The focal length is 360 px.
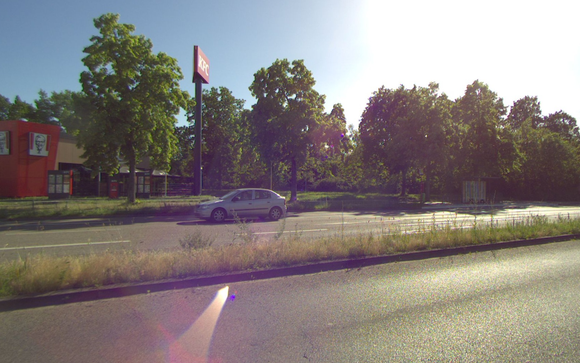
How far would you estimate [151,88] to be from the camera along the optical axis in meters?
21.3

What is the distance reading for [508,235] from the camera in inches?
351

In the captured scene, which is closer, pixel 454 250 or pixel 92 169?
pixel 454 250

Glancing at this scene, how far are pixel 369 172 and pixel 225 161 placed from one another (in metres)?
22.5

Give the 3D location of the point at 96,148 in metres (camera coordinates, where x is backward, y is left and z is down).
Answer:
(-22.20, 11.68, -1.95)

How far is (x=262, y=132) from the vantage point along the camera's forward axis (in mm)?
27526

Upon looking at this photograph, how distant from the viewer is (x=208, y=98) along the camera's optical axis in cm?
5653

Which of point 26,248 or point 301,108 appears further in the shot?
point 301,108

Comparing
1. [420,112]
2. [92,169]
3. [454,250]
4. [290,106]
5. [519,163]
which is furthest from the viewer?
[519,163]

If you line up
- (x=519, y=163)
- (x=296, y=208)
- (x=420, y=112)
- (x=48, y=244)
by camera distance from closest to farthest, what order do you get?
(x=48, y=244)
(x=296, y=208)
(x=420, y=112)
(x=519, y=163)

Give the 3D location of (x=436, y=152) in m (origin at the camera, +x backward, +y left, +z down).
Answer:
(-33.21, -13.98, -2.63)

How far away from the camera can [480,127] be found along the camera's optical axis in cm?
3934

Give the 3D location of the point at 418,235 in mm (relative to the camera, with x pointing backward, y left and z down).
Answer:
(-7791, -2855, 1156)

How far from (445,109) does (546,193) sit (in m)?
20.9

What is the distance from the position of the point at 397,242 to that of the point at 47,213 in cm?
1702

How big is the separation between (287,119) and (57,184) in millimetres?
20003

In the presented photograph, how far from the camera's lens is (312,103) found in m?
29.0

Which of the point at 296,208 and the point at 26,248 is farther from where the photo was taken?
the point at 296,208

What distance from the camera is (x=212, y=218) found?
1594 cm

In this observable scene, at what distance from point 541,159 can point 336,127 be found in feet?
121

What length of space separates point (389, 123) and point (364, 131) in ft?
11.3

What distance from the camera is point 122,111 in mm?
20788

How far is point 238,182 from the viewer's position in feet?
204
